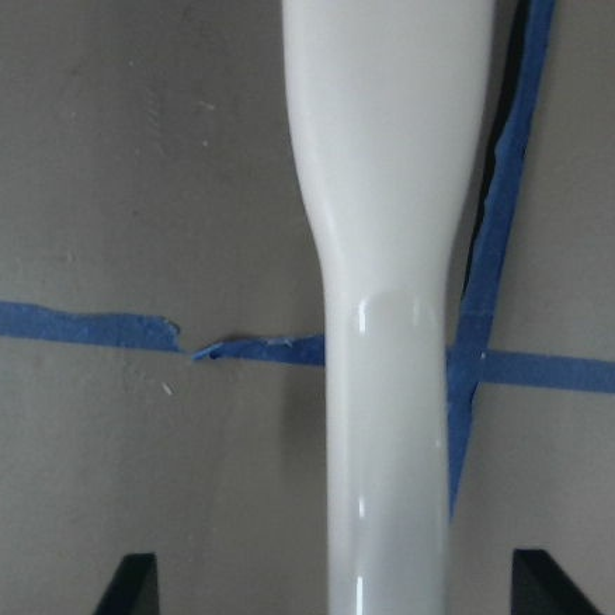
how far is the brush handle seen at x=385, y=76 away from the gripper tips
Approx. 11.5 cm

